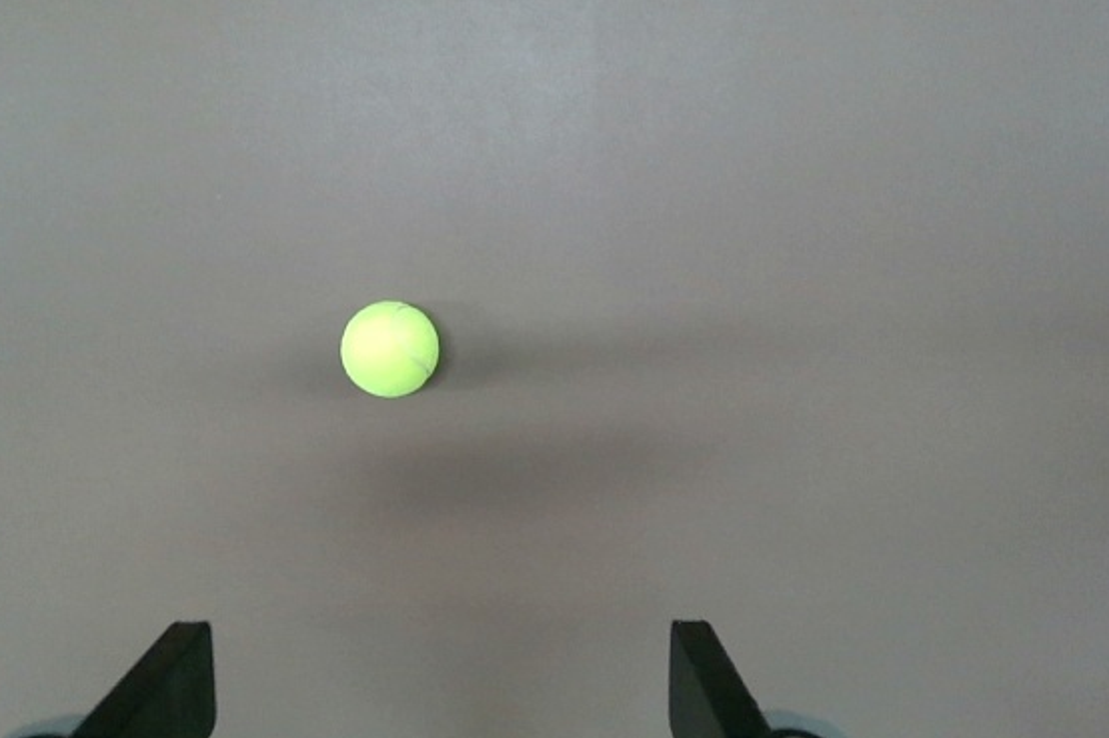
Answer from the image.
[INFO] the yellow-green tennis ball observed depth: 50.5 centimetres
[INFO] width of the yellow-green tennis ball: 6.3 centimetres
